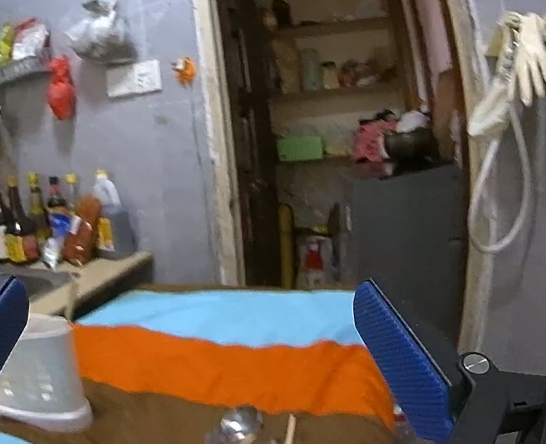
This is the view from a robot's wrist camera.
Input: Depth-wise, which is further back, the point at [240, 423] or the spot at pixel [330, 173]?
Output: spot at pixel [330, 173]
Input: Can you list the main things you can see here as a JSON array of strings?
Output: ["gripper fingers", "striped table covering", "white container", "bottles", "counter", "plastic bags", "wall switches", "doorway", "shelves", "green box", "gloves", "hose"]
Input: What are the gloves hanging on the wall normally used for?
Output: Protecting hands during chores
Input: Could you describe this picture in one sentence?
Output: A gripper with blue-padded fingers is held over a table with a blue, orange and brown striped covering in a kitchen, with bottles on a counter and an open doorway to a shelved storage area behind.
